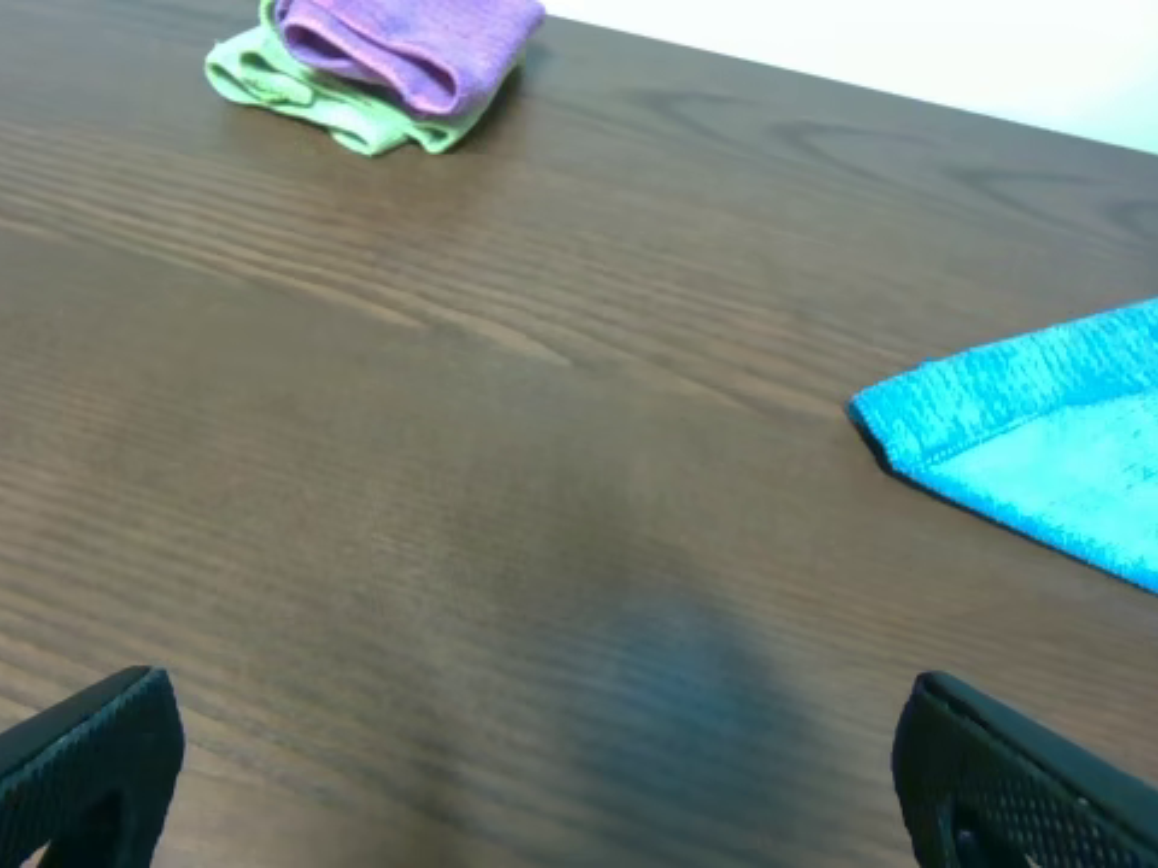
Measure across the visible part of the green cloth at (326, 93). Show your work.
Physical span ≈ 13.3 cm
Edge pixels: (213, 48), (452, 145)
Span in the image = √((452 − 213)² + (145 − 48)²) = 258 px
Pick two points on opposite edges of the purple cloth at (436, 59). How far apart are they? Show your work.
Physical span ≈ 11.3 cm
Edge pixels: (297, 59), (515, 59)
Span in the image = 515 − 297 = 218 px
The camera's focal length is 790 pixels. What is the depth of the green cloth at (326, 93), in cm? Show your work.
Distance from the camera = focal length × physical span / span in the image = 790 × 13.3 / 258 = 40.7 cm
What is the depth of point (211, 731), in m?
0.21
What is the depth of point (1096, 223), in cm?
45.7
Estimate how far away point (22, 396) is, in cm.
26.9
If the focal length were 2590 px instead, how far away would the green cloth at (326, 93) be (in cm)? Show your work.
Distance from the camera = focal length × physical span / span in the image = 2590 × 13.3 / 258 = 133.5 cm
